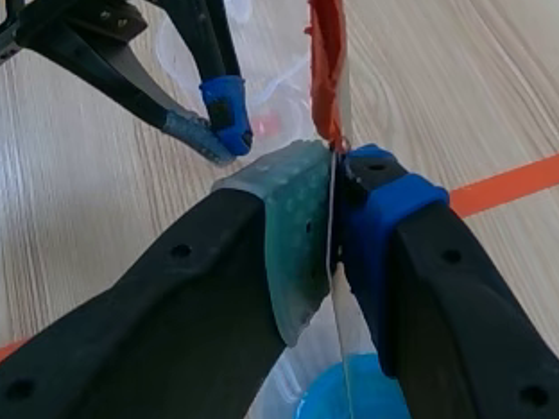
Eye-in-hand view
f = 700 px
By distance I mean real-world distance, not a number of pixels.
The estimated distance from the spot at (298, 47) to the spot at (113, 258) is 193mm.
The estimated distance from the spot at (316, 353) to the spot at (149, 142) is 190mm.
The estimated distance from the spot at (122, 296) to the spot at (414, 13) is 463mm.
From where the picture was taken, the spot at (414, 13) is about 504mm away.
